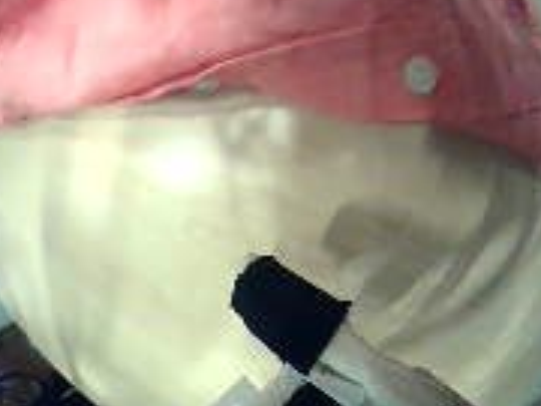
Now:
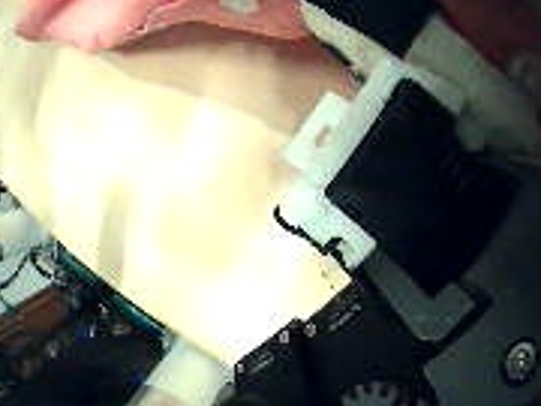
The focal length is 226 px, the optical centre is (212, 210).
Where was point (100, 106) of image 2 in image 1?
[29, 267]
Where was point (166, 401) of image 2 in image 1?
out of view
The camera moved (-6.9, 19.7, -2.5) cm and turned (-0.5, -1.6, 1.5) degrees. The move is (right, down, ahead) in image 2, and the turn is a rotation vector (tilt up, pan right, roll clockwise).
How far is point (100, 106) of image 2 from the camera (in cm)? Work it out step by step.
In image 1: (29, 267)
Lens distortion: too large to triangulate
Depth ≈ 24.6 cm
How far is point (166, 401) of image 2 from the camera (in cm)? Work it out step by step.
In image 1: out of view, so can't triangulate
Depth ≈ 21.9 cm
